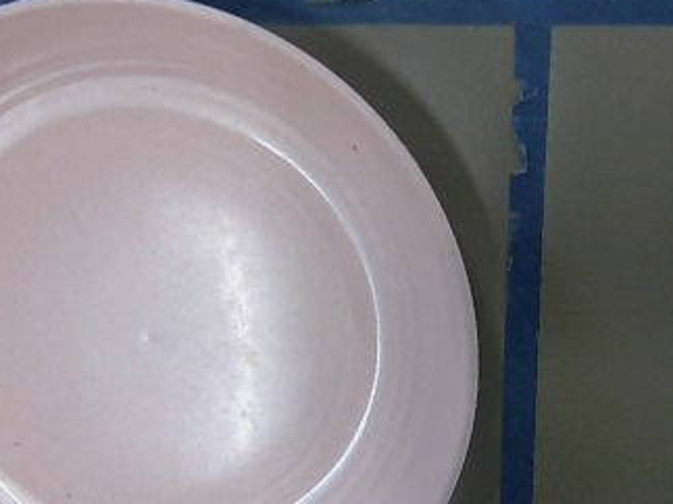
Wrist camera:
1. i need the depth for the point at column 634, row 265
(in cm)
Looks like 27.3 centimeters.
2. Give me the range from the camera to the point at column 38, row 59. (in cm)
It's about 27.9 centimeters away.
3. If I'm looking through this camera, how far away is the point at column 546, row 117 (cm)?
Roughly 26.9 centimeters from the viewpoint.
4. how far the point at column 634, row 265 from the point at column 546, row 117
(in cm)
Somewhere around 5.0 centimeters.
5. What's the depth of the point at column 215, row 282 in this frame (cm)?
Depth: 29.4 centimeters.
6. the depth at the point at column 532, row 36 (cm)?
Looks like 26.6 centimeters.
